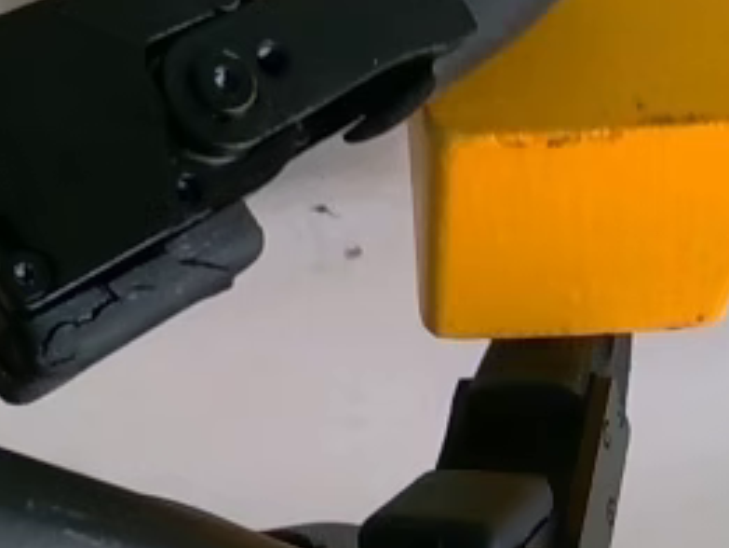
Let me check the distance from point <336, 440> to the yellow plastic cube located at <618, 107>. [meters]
0.24 meters
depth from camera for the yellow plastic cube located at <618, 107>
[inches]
5 inches
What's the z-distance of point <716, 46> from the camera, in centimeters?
13 centimeters
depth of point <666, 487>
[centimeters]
40 centimeters
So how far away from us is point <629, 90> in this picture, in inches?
5 inches
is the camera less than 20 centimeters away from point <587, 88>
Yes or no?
yes
